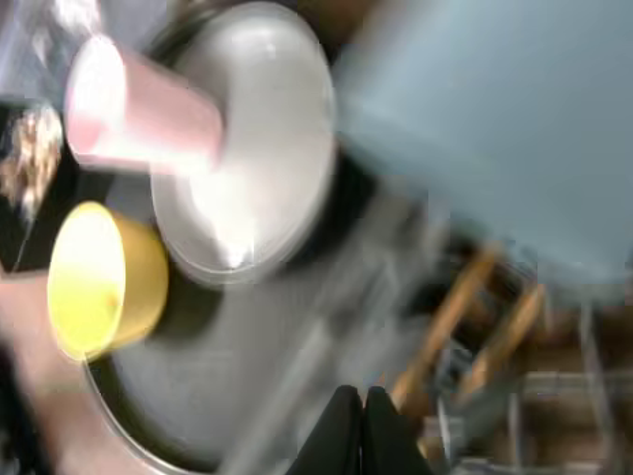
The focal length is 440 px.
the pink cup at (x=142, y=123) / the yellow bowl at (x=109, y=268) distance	7.3in
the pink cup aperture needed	2.9in
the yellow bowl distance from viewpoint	15.9in
